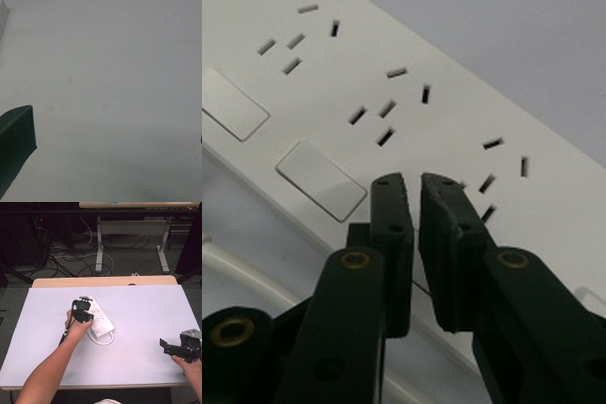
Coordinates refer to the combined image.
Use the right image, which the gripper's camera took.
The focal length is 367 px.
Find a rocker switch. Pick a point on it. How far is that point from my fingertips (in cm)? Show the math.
Where the fingertips would meet: at (420, 208), depth: about 11.2 cm
Rocker switch: at (320, 180), depth: about 12.1 cm
Forward = object depth - fingertip depth = 12.1 - 11.2 = 0.9 cm
Right of the fingertips: about -3.2 cm
Down from the fingertips: about -0.9 cm
Straight-line distance = sqrt(forward^2 + right^2 + down^2) = sqrt(0.9^2 + (-3.2)^2 + (-0.9)^2) = 3.4 cm
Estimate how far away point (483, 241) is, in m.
0.08
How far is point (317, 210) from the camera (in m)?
0.12
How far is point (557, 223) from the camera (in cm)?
12.2
